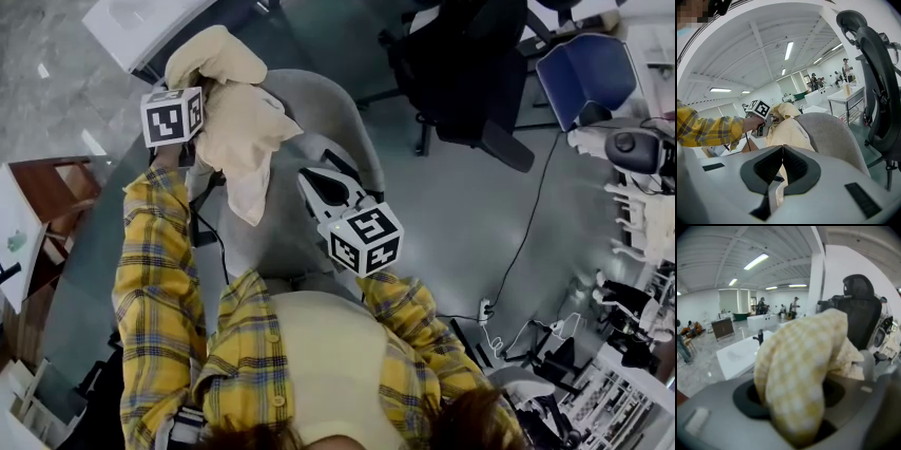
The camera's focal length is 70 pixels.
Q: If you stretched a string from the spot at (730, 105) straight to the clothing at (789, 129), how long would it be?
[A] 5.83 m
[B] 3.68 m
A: A
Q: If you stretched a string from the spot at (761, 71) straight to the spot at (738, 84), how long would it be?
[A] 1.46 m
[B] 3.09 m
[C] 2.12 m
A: A
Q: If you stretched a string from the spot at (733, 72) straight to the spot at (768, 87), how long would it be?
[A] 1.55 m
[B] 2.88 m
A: B
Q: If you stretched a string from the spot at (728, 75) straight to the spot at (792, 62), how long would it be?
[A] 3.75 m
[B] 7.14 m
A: A
